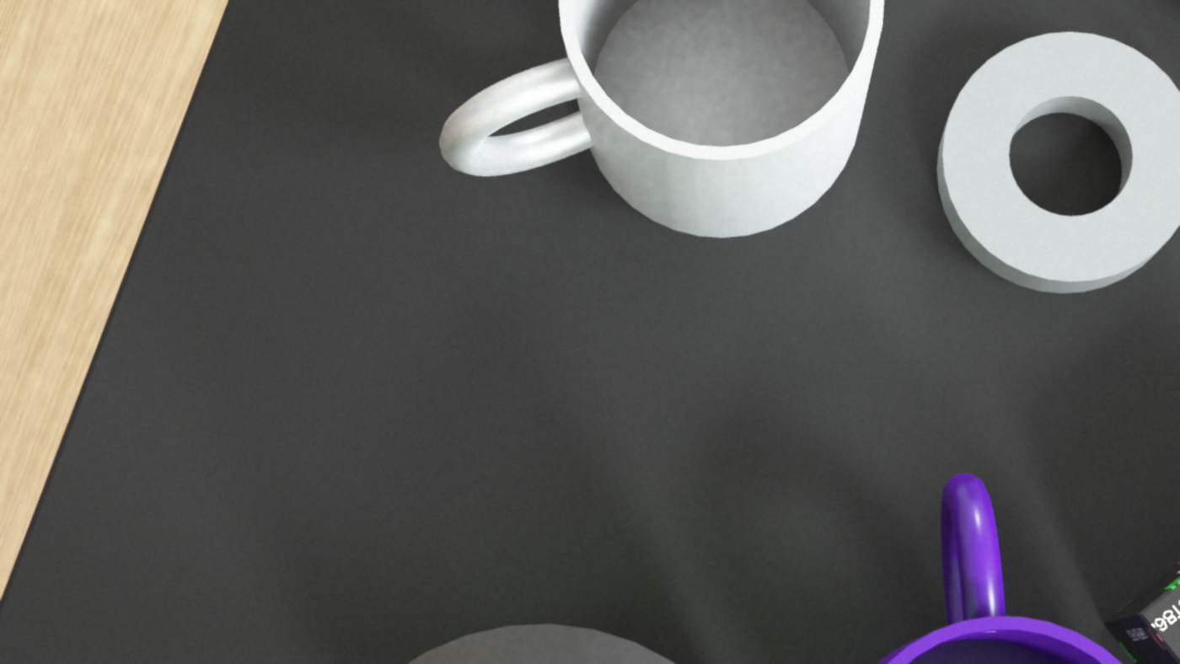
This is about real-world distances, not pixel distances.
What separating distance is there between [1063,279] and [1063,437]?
0.044 meters

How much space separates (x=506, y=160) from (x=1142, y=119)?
0.166 meters

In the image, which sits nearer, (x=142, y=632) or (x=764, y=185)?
(x=764, y=185)

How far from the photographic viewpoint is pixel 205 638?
2.336 ft

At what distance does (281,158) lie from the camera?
0.730 m

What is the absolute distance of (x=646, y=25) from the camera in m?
0.726

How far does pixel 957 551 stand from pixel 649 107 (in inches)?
6.16

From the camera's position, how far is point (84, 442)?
0.721m

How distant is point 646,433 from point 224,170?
135 mm

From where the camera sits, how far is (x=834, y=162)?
68.9cm

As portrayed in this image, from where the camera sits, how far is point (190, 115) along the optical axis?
2.404 ft

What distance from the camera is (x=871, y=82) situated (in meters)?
0.725

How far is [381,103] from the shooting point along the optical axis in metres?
0.731

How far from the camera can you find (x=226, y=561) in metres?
0.715

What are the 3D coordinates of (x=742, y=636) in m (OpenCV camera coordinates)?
(0.040, 0.080, 0.705)

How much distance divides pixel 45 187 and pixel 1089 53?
3.017 feet

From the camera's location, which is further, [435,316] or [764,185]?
[435,316]

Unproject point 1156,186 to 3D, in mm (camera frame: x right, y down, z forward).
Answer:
(147, -38, 698)

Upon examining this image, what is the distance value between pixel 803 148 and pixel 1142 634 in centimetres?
14.6

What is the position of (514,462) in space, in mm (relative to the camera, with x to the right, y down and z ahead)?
(-20, 35, 715)
